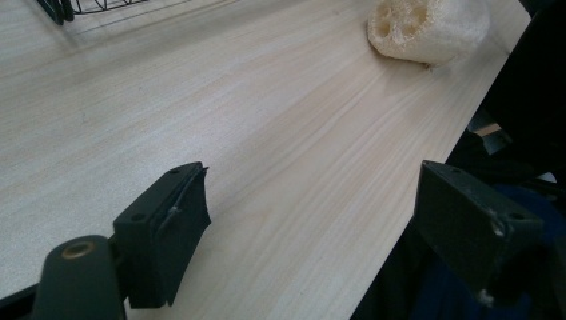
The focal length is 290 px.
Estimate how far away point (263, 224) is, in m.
0.15
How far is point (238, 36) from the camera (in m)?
0.19
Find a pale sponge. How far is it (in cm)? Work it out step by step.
Location: (429, 31)
Endpoints: (369, 32), (486, 32)
Size in the image = 486 - 369 = 117 px
Physical size ≈ 9.0 cm
Depth = focal length × physical size / size in the image = 290 × 9.0 / 117 = 22.3 cm
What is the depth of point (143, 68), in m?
0.15
